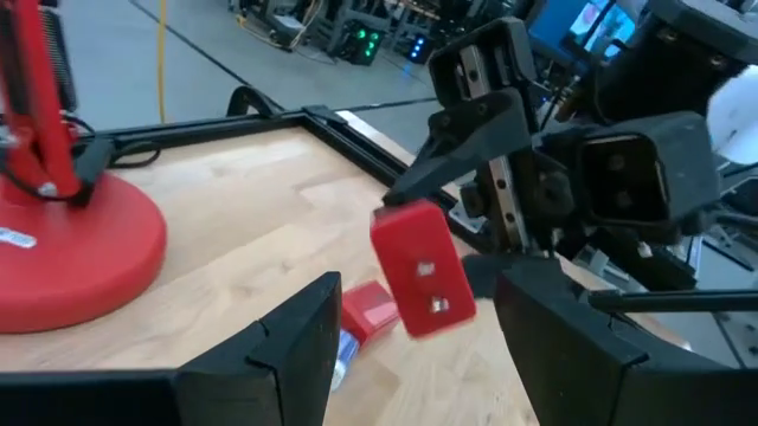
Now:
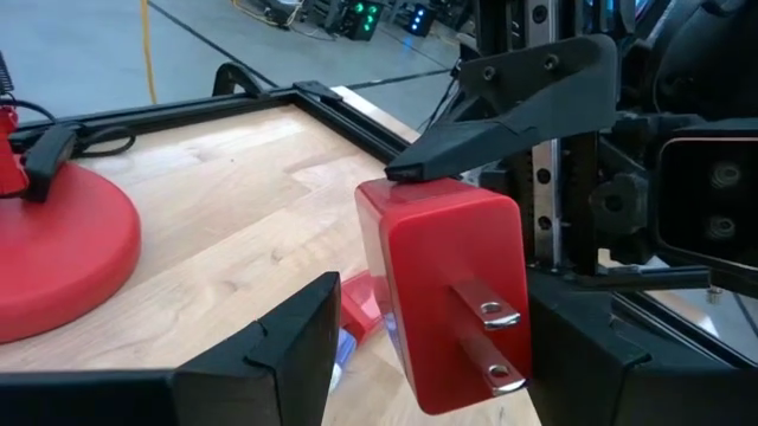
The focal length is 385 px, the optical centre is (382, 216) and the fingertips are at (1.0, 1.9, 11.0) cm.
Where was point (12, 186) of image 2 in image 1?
[67, 190]
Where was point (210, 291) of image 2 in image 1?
[226, 295]
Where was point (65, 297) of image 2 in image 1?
[101, 293]
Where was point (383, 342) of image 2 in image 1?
[381, 348]
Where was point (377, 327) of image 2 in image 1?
[377, 333]
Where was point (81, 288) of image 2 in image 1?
[115, 285]
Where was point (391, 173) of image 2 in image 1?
[386, 200]
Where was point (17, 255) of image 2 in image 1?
[60, 253]
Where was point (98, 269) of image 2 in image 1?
[128, 269]
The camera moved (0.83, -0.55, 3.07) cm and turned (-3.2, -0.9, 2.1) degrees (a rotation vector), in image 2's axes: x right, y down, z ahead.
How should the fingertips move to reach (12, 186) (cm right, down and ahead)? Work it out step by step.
In image 1: (67, 190)
Lens distortion: small
With the camera's turn undone = (67, 190) rotated by (3.2, 0.9, -2.1) degrees = (74, 180)
Shift in x = 74 - 12 = 62 px
Pixels from centre = 74 - 382 = -308 px
Depth = (focal length * move right - pixels from centre * move ahead) / shift = (385 * 0.83 - (-308) * 3.07) / 62 = (319.55 - (-945.56)) / 62 = 1265.11 / 62 = 20.4 cm
Right of the camera ≈ -19.9 cm
Down from the camera ≈ -1.7 cm
Offset = (right, down, depth) - fingertips = (-19.9, -1.7, 20.4) - (1.0, 1.9, 11.0) = (-20.9, -3.6, 9.4) cm
Between the fingers? no
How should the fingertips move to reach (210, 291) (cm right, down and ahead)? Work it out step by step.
In image 1: (226, 295)
Lens distortion: small
With the camera's turn undone = (226, 295) rotated by (3.2, 0.9, -2.1) degrees = (237, 278)
Shift in x = 237 - 210 = 27 px
Pixels from centre = 237 - 382 = -145 px
Depth = (focal length * move right - pixels from centre * move ahead) / shift = (385 * 0.83 - (-145) * 3.07) / 27 = (319.55 - (-445.15)) / 27 = 764.7 / 27 = 28.3 cm
Right of the camera = (x - centre x) * depth / focal length = (210 - 382) * 28.3 / 385 = -12.6 cm
Down from the camera = (y - centre y) * depth / focal length = (291 - 216) * 28.3 / 385 = 5.5 cm
Offset = (right, down, depth) - fingertips = (-12.6, 5.5, 28.3) - (1.0, 1.9, 11.0) = (-13.6, 3.6, 17.3) cm
Between the fingers? no
